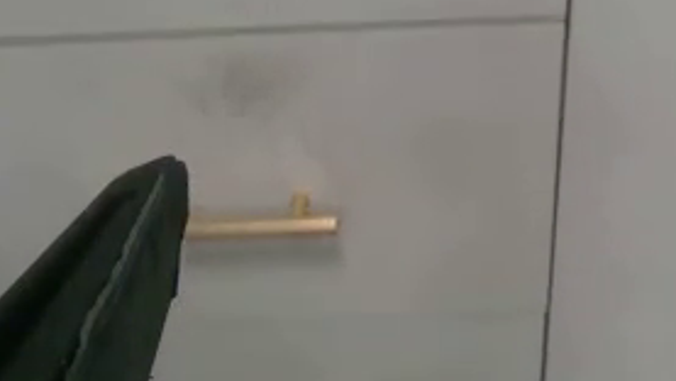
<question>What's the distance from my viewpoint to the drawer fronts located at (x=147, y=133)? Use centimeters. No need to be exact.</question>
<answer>50 centimeters.</answer>
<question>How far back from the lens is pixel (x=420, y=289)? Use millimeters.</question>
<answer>580 millimeters.</answer>
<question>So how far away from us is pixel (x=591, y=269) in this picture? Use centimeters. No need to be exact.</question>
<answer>56 centimeters.</answer>
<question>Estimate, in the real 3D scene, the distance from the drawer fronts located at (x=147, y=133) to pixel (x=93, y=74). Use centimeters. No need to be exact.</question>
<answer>5 centimeters.</answer>
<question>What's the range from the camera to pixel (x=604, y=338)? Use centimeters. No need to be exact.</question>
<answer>62 centimeters.</answer>
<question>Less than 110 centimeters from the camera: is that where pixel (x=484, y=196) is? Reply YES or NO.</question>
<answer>YES.</answer>
